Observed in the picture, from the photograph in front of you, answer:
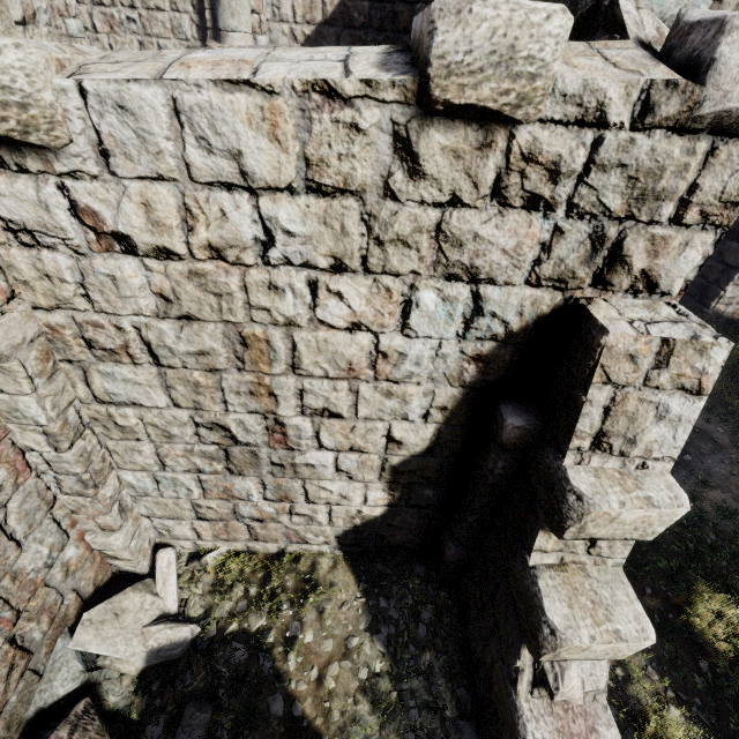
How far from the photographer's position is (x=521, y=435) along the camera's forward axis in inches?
118

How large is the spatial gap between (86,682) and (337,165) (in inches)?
207

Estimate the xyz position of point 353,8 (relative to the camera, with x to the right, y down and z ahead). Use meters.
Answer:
(-0.36, -8.27, 8.47)

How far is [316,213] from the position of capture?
2273mm

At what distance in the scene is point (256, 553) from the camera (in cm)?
495

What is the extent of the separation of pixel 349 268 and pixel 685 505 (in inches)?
108

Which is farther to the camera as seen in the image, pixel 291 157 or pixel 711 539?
pixel 711 539

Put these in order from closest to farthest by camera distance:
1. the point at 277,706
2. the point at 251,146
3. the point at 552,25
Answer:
1. the point at 552,25
2. the point at 251,146
3. the point at 277,706

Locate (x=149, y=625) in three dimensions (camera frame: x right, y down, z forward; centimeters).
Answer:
(-245, 285, 412)

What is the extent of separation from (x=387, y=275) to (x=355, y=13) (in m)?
9.66

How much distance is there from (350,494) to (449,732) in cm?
259

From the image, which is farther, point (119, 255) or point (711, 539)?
point (711, 539)

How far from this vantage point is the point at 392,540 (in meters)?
4.78

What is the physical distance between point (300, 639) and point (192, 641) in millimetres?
1228

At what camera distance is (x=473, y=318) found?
2.73 metres

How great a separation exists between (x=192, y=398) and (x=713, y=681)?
20.7ft

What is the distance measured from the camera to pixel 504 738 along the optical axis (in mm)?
3186

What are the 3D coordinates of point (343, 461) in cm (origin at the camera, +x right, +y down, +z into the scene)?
(-27, 94, 377)

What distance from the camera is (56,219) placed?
230 centimetres

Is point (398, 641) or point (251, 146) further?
point (398, 641)

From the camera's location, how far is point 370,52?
2.11m

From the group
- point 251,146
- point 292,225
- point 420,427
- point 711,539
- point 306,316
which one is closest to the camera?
point 251,146

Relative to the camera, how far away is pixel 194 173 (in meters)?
2.14
